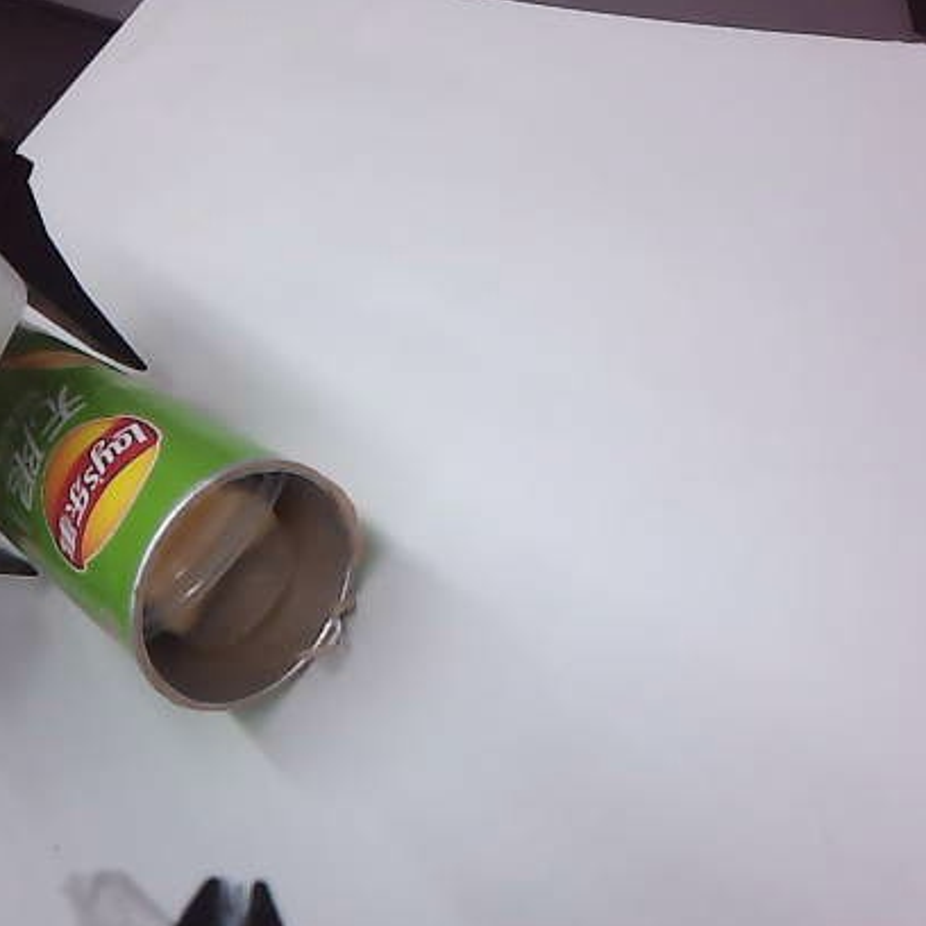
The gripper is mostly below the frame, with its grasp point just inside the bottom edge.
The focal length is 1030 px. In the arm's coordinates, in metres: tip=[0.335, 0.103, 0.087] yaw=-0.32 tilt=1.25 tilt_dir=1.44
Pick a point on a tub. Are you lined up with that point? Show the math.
Tub: at (103, 486)
Spot straight below the gripper: below the image
Gap right in the image ≈ -0.097 m
Gap up in the image ≈ 0.129 m
Image right, in the arm's axes = (cos(yaw), sin(yaw)) = (cos(-0.32), sin(-0.32)) = (0.949, -0.315)
Image up, in the arm's axes = (-sin(yaw), cos(yaw)) = (0.315, 0.949)
Move = gap right · image right + gap up · image up = -0.097 · (0.949, -0.315) + 0.129 · (0.315, 0.949) = (-0.051, 0.153) m
Goal = tip + move = (0.335, 0.103) + (-0.051, 0.153) = (0.284, 0.256) m
Length of the move = √((-0.051)² + 0.153²) = 0.161 m
Lined up (within 0.02 m)? 0.161 ≥ 0.02, so no
